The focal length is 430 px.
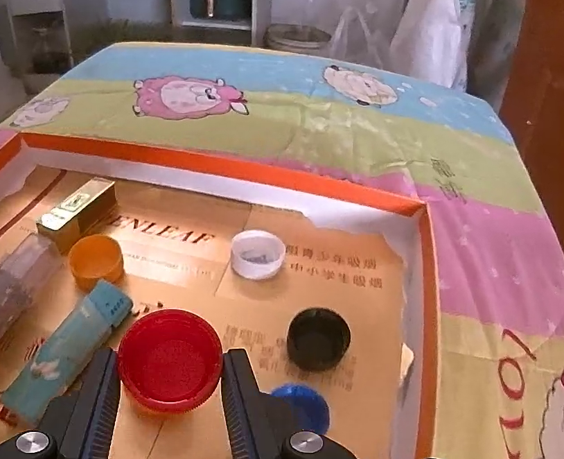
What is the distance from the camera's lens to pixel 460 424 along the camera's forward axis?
0.19 m

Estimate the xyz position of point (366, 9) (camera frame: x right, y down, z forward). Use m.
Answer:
(0.331, -0.752, 1.337)

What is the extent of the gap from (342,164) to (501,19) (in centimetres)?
137.6

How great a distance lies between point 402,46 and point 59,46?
1505 mm

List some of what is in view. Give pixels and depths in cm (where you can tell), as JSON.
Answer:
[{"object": "blue cap", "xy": [303, 403]}, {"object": "orange cap", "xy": [97, 261], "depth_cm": 21.4}, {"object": "black cap", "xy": [319, 338], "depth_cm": 19.8}, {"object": "gold box", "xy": [78, 209], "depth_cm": 23.6}, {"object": "light blue box", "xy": [71, 351], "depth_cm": 17.4}, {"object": "white cap", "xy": [256, 254], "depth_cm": 23.8}]

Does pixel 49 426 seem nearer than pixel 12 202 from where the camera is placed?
Yes

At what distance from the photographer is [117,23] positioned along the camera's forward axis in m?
1.77

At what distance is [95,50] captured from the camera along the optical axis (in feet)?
5.62

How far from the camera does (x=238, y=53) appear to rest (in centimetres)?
52.9

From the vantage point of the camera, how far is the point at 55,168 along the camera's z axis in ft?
0.98

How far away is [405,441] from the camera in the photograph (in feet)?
0.56

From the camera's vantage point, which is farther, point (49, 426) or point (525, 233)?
point (525, 233)

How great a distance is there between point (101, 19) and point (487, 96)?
5.598 feet

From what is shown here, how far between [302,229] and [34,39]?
2.04 metres

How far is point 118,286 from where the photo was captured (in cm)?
21.6

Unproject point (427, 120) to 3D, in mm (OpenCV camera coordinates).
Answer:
(163, -117, 439)

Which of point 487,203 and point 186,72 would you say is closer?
point 487,203

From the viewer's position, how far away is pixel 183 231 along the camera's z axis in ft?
0.85
